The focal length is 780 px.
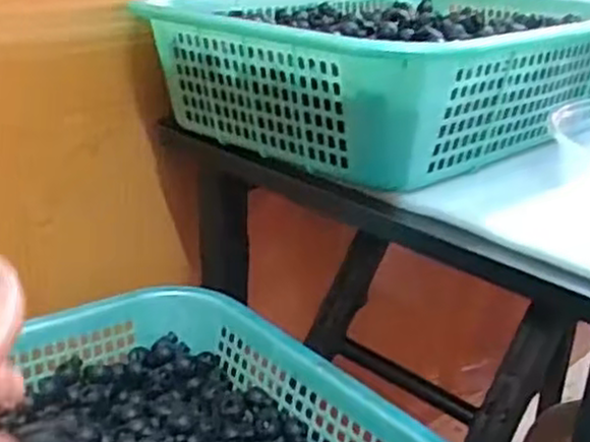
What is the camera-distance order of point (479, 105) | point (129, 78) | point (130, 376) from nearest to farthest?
point (479, 105)
point (130, 376)
point (129, 78)

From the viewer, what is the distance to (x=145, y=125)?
0.652 meters

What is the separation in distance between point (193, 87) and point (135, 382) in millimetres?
220

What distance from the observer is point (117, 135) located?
0.642 m

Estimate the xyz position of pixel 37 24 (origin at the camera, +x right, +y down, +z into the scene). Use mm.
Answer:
(-183, -139, 558)

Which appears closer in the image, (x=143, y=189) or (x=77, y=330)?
(x=77, y=330)

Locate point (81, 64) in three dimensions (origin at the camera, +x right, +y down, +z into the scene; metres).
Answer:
(-0.162, -0.119, 0.596)

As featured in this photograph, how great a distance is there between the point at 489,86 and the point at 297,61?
123 millimetres

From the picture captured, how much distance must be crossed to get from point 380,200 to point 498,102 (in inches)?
4.00

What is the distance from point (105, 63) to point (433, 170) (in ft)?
0.910

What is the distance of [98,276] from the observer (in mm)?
674

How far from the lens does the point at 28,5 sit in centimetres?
54.8

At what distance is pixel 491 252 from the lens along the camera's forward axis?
1.501ft

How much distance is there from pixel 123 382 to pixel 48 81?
0.754ft

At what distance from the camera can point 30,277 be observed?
628 millimetres

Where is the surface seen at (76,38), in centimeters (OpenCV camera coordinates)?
(-16.2, -13.6, 58.3)

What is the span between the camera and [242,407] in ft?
1.763

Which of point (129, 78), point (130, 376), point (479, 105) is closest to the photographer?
point (479, 105)

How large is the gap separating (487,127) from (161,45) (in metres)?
0.246

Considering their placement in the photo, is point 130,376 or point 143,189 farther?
point 143,189

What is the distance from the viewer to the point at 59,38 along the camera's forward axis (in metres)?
0.574

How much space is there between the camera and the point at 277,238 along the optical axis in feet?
3.129
